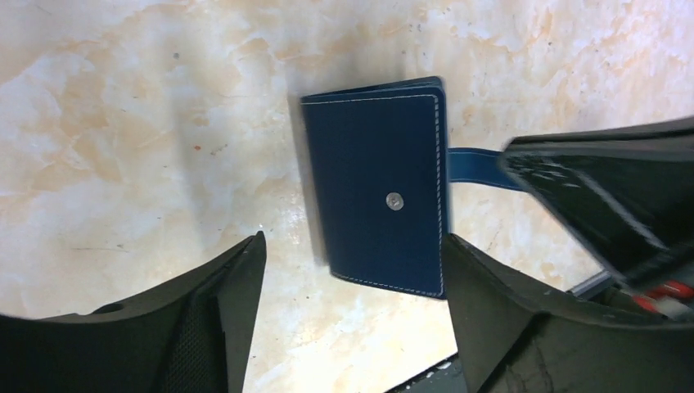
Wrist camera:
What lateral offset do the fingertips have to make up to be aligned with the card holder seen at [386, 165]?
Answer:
Right 16 mm
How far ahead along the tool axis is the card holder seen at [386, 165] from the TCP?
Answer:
About 40 mm
